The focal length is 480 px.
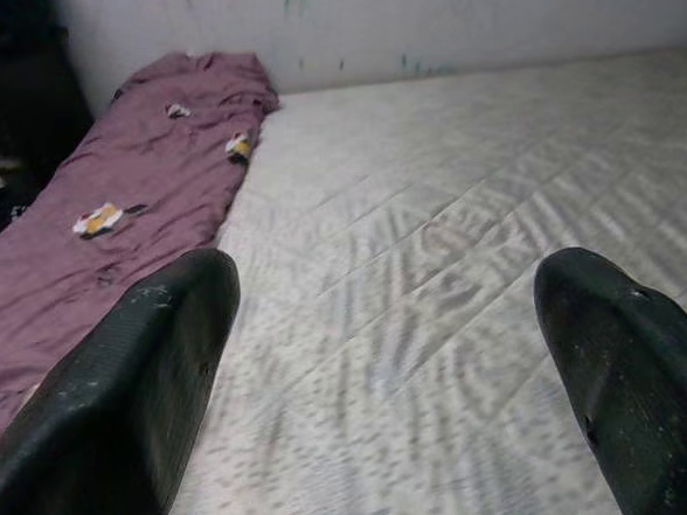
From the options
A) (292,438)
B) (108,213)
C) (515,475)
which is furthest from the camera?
(108,213)

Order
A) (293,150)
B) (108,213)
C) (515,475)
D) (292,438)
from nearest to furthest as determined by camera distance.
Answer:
(515,475)
(292,438)
(108,213)
(293,150)

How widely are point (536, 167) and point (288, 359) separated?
1.894 ft

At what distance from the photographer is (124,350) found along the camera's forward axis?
0.06 meters

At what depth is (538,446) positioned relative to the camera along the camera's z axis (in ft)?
1.41

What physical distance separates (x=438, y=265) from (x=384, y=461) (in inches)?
11.64

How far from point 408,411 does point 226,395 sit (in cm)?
19.7

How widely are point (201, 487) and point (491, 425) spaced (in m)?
0.27

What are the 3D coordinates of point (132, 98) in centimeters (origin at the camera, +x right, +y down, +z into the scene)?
(-53.3, -40.3, 121.6)

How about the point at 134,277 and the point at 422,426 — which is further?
the point at 134,277

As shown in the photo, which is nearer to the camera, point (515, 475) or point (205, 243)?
point (515, 475)

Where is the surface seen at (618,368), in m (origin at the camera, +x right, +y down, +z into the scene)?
(0.041, 0.017, 0.071)

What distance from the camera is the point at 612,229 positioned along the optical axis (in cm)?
67.4

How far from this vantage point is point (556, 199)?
2.484 feet

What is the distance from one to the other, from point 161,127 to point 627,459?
1191mm

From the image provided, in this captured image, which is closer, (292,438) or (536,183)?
(292,438)

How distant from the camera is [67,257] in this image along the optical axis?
76.8 cm

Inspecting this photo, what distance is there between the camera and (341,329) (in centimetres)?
58.2

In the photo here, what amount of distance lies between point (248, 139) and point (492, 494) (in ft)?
2.86

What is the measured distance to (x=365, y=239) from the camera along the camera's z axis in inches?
28.79

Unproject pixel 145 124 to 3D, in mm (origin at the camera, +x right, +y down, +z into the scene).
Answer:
(-464, -313, 1128)

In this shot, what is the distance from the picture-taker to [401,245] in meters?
0.71

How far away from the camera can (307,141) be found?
3.508 ft
